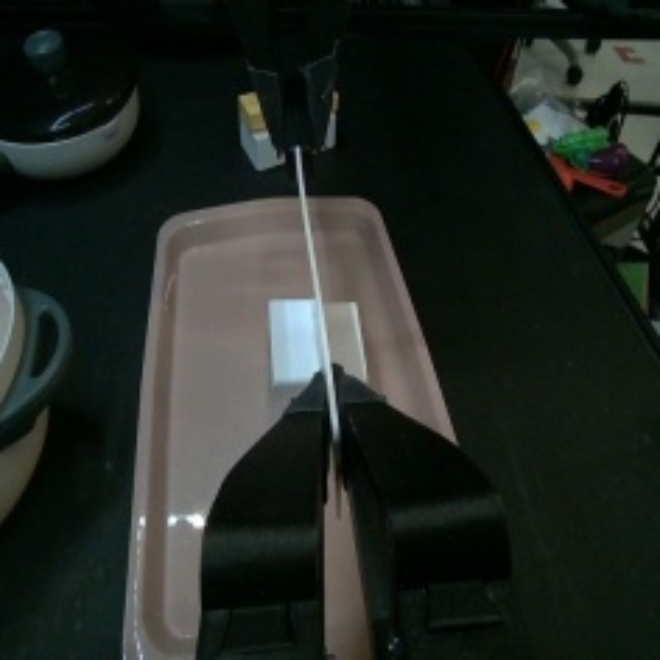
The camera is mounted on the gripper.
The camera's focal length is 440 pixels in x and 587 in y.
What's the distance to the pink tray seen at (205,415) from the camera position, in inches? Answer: Seen from the camera, the pink tray seen at (205,415) lies at a depth of 8.9 in.
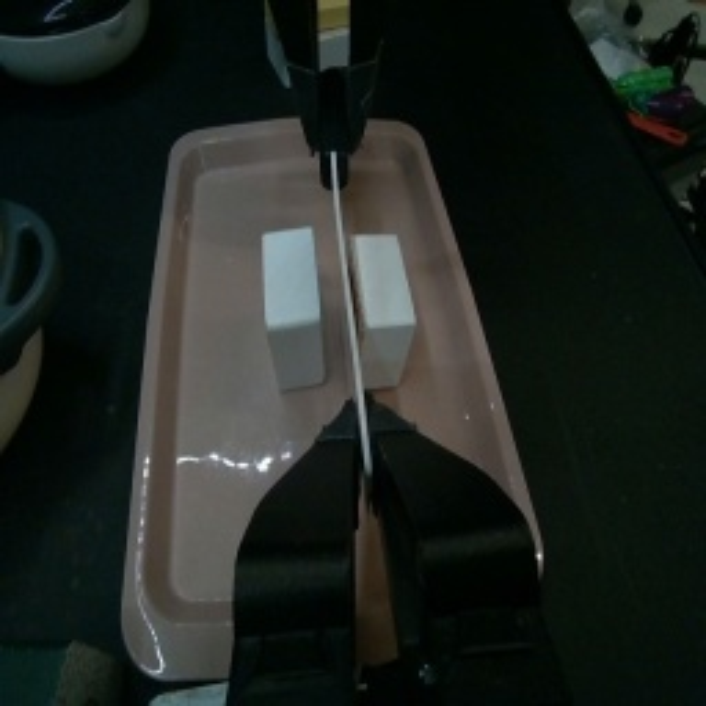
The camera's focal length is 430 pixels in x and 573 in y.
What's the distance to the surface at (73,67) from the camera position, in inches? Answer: Seen from the camera, the surface at (73,67) lies at a depth of 10.6 in.
